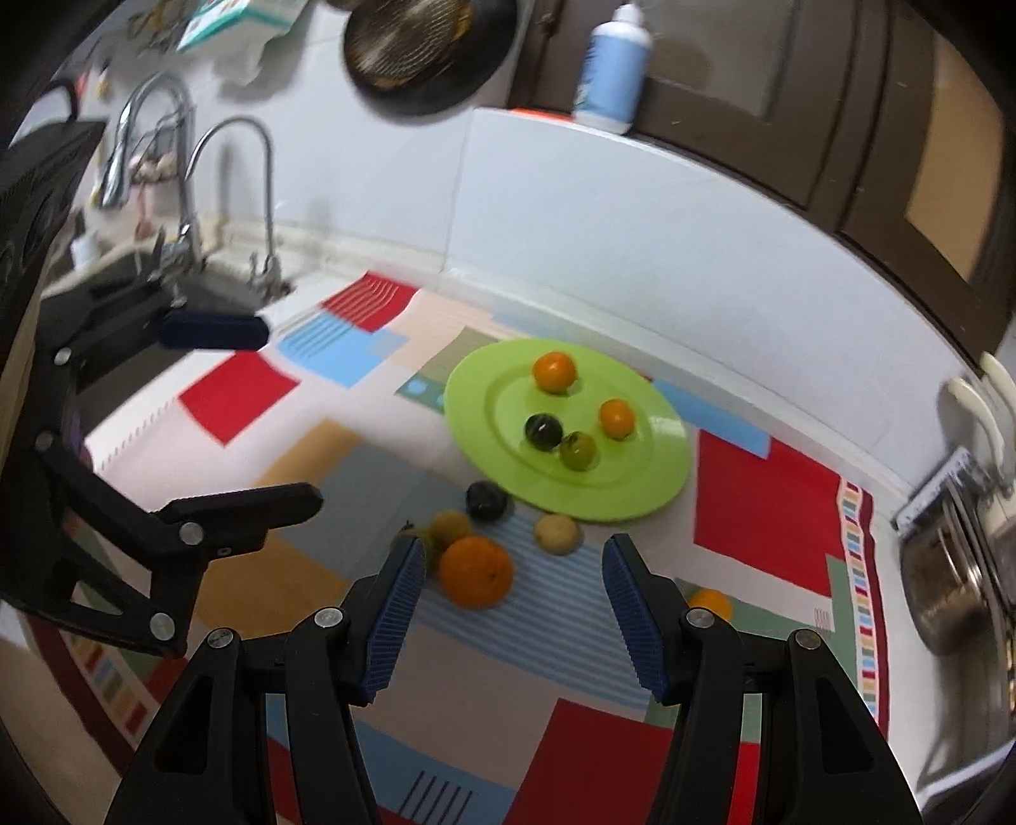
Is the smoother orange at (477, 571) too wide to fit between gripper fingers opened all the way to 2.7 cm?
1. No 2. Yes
2

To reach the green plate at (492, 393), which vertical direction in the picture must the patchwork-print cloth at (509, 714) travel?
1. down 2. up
2

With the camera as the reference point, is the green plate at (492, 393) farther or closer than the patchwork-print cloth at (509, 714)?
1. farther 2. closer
1

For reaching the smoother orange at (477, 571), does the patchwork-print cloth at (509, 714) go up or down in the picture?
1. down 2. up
2

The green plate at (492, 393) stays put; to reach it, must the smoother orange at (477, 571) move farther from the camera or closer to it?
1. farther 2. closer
1

